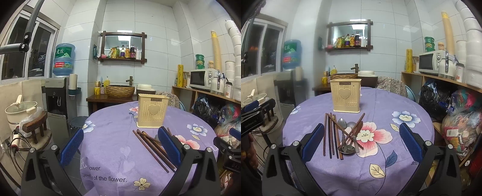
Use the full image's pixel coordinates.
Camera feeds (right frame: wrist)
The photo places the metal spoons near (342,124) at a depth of 0.32m.
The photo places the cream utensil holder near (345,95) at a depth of 0.42m.
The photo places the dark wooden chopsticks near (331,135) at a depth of 0.28m.
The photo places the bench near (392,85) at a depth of 1.01m.
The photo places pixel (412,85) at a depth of 1.37m.
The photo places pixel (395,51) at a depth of 1.32m.
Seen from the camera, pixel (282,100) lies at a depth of 0.91m.
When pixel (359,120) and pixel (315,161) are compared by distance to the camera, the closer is pixel (315,161).
